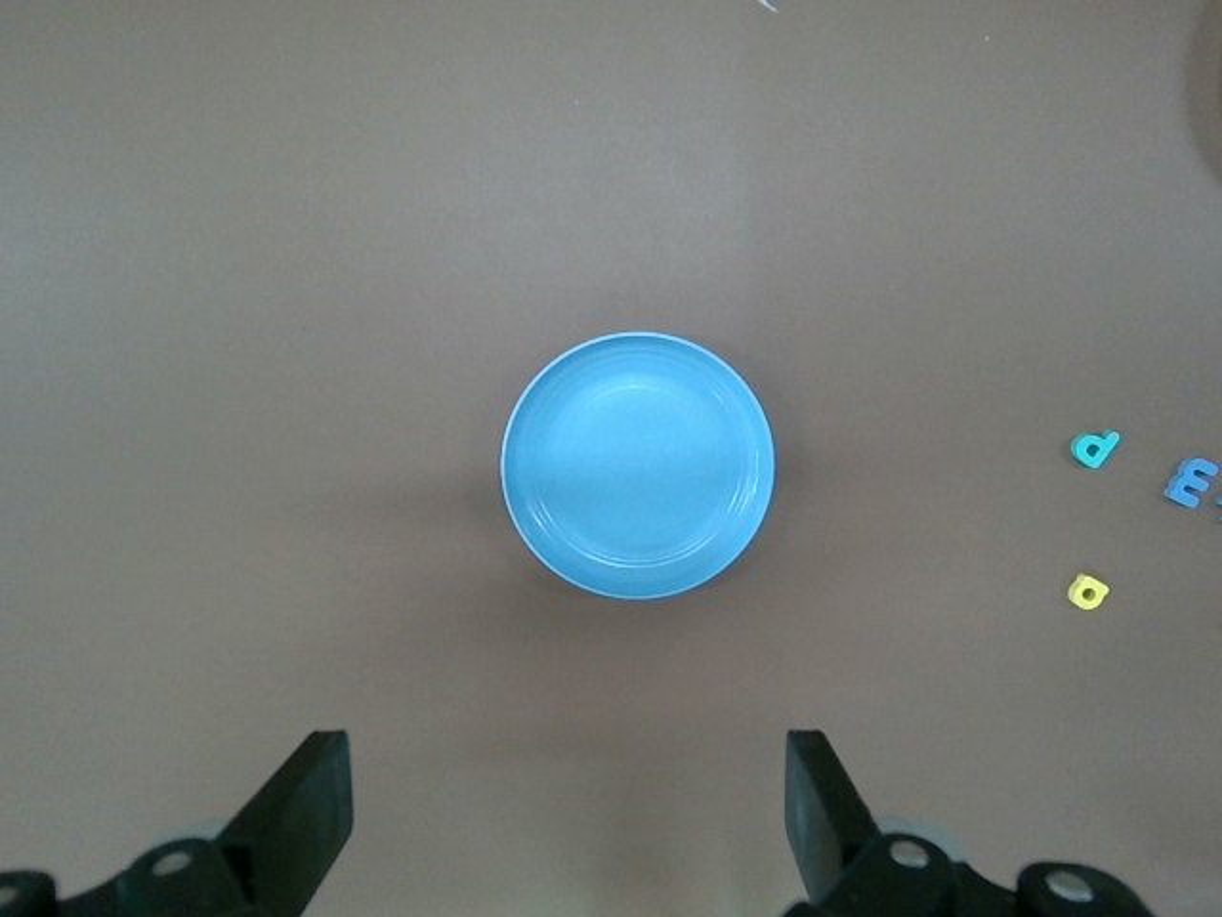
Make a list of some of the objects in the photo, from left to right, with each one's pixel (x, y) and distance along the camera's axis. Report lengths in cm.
blue plate: [636, 465]; 55.4 cm
yellow letter: [1087, 591]; 58.0 cm
blue letter: [1091, 449]; 55.8 cm
blue letter: [1194, 474]; 56.1 cm

